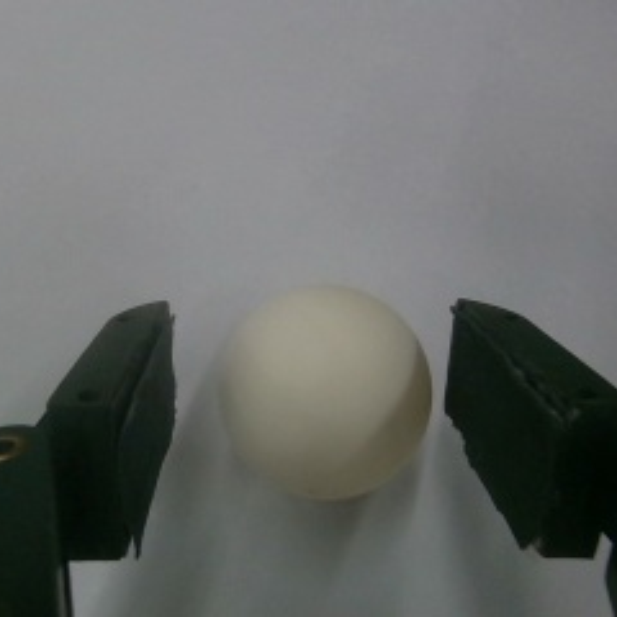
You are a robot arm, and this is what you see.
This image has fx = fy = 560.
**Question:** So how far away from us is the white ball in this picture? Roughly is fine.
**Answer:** 9cm

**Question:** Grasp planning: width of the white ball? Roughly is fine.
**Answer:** 4cm

